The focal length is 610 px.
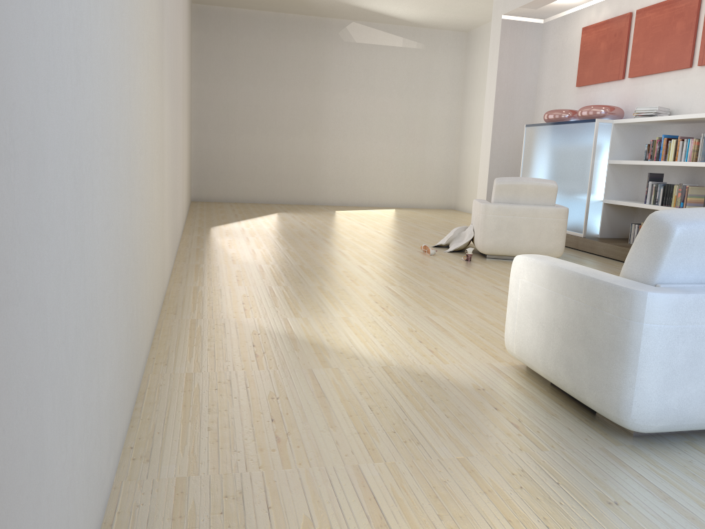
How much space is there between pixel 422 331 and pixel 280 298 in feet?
3.63

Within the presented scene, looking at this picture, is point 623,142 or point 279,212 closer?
point 623,142

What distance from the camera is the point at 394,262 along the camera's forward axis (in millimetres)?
5845

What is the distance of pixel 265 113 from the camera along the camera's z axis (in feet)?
38.4

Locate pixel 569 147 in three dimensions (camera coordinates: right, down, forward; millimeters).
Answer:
(2716, -1459, 7635)

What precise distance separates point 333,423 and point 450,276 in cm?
320

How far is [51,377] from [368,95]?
38.2ft

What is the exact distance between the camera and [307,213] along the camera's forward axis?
33.9 feet

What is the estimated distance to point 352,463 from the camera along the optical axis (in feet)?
6.45

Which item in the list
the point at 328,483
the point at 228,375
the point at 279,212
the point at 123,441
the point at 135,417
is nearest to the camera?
the point at 328,483

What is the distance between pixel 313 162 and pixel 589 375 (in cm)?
1022

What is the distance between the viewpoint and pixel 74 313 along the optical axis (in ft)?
4.02

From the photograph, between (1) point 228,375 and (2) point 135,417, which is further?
(1) point 228,375

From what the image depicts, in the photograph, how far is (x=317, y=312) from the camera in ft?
12.6

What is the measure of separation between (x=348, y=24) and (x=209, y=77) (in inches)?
112

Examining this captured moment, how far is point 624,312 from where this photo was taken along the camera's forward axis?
214 centimetres

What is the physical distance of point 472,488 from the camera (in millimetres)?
1852

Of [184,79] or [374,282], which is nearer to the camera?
[374,282]

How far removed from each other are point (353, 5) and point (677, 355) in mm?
9885

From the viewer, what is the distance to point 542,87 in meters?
9.52

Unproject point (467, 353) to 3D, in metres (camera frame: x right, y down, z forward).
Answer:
(0.60, 0.46, 3.17)

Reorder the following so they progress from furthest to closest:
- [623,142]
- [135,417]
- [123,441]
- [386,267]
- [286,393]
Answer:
[623,142], [386,267], [286,393], [135,417], [123,441]

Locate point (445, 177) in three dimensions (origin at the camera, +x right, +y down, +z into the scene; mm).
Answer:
(1955, -1825, 12793)
